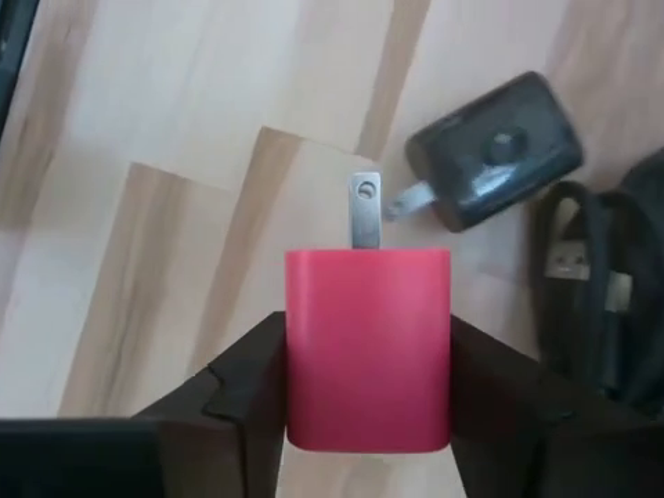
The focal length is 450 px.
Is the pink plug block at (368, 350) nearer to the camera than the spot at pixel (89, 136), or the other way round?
The pink plug block at (368, 350)
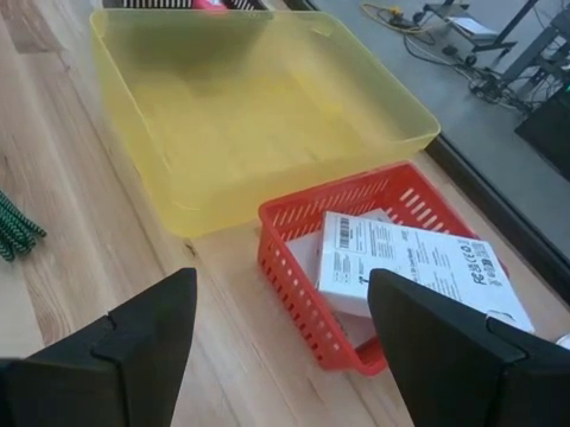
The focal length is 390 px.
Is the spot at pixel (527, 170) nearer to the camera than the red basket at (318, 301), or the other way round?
The red basket at (318, 301)
